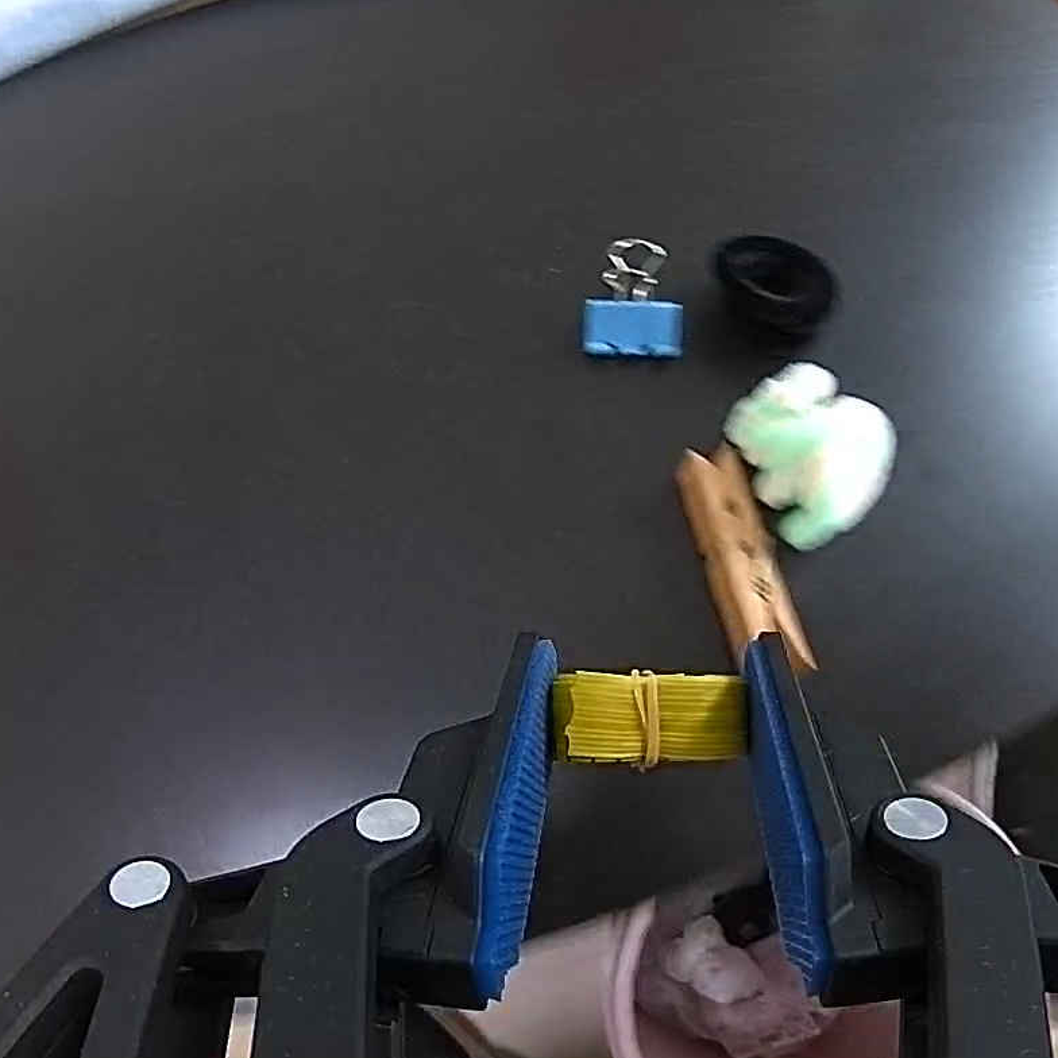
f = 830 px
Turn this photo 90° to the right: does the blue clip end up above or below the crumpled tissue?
above
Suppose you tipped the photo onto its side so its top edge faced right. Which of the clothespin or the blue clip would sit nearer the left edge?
the clothespin
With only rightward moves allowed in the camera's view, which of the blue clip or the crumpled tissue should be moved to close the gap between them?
the blue clip
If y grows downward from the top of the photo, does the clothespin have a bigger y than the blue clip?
yes
